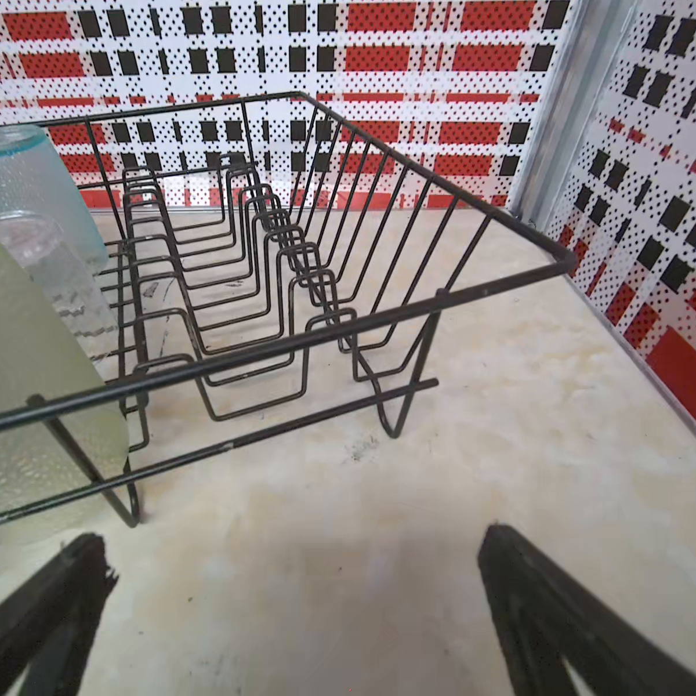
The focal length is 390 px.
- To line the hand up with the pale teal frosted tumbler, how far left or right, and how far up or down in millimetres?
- Move 161 mm to the left and 67 mm up.
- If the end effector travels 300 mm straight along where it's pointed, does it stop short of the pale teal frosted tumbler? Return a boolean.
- false
